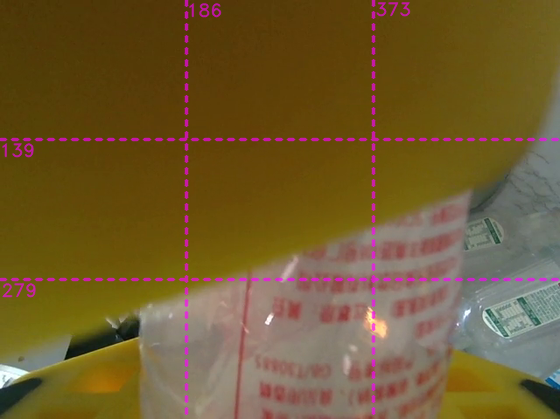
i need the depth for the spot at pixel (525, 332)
286 mm

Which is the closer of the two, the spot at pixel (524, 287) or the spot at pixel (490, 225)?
the spot at pixel (524, 287)

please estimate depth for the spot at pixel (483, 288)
306 mm

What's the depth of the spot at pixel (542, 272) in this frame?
281 mm

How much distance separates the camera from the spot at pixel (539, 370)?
309 mm

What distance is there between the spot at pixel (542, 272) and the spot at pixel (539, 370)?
99 mm

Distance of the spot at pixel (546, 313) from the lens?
276 mm

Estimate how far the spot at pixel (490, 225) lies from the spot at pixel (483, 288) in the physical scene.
67 mm

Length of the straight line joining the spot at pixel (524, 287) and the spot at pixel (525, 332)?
39 mm

